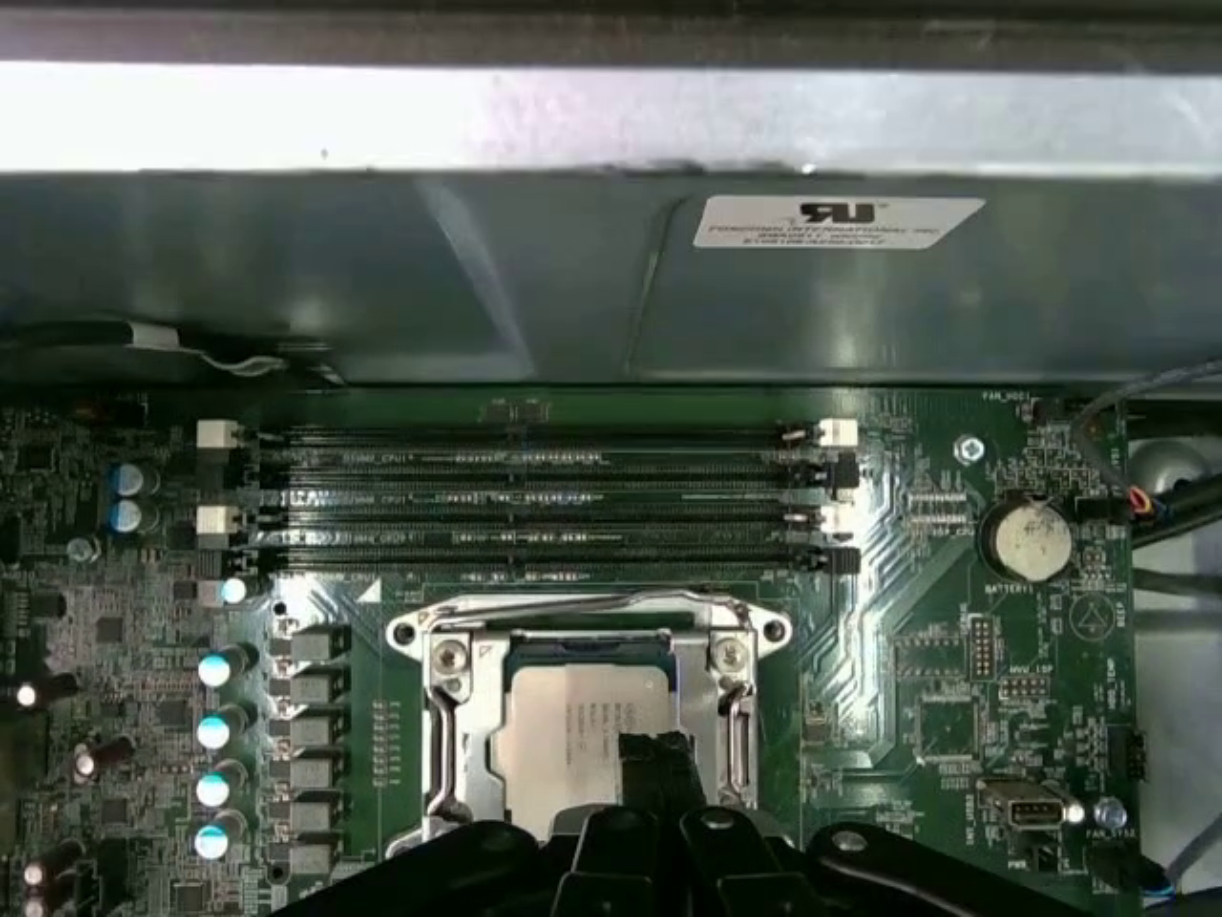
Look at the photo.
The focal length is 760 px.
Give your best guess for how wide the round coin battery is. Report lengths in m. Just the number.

0.023

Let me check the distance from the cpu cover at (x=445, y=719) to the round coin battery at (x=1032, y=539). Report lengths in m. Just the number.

0.154

